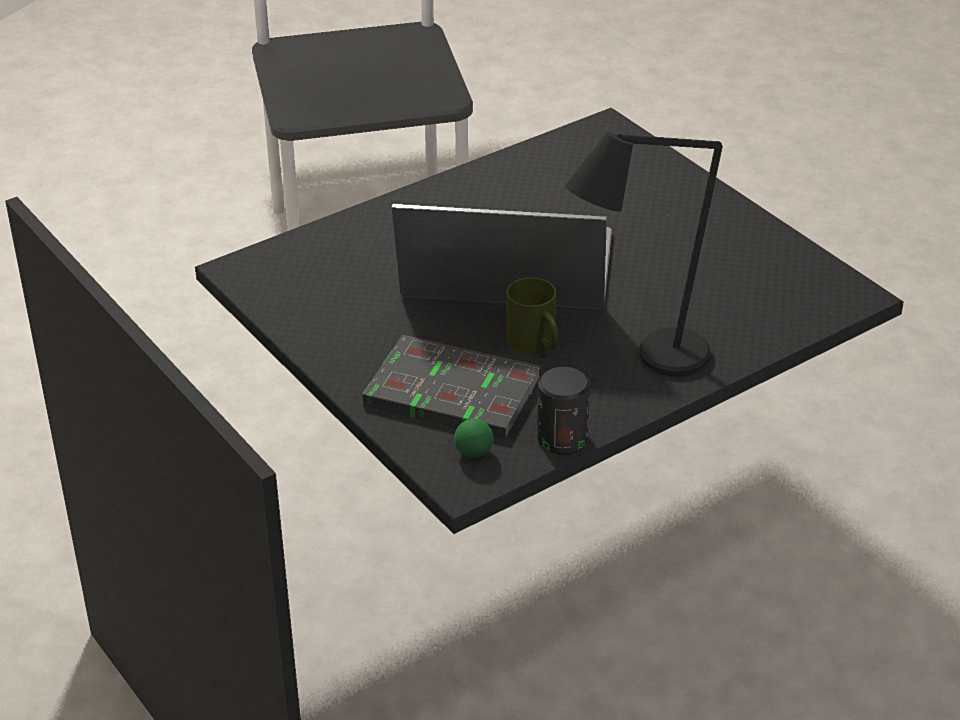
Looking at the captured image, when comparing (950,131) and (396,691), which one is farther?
(950,131)

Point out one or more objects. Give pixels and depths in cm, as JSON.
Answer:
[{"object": "laptop", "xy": [500, 254], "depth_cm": 288.3}, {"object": "ball", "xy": [473, 438], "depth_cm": 264.3}]

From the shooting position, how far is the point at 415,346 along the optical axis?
285.3 cm

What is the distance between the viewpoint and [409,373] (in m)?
2.80

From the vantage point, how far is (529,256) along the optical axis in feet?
9.45

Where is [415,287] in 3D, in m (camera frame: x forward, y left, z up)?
(2.967, 0.104, 0.117)

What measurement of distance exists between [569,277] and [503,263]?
0.350 feet

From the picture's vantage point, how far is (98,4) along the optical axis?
17.478 feet

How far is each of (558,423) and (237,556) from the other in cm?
49.8

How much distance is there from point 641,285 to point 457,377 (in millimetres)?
399

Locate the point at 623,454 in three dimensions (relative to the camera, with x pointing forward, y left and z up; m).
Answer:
(3.763, -0.293, -0.193)

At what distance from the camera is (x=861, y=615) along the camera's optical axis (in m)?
3.40

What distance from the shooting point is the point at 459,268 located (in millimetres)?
2919

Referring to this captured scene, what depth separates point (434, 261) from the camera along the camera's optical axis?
2913 mm

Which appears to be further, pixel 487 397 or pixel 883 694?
pixel 883 694

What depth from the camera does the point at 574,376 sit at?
8.700ft

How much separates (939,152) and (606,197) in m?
2.39

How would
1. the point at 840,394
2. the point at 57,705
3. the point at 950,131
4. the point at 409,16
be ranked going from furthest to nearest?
the point at 409,16 → the point at 950,131 → the point at 840,394 → the point at 57,705
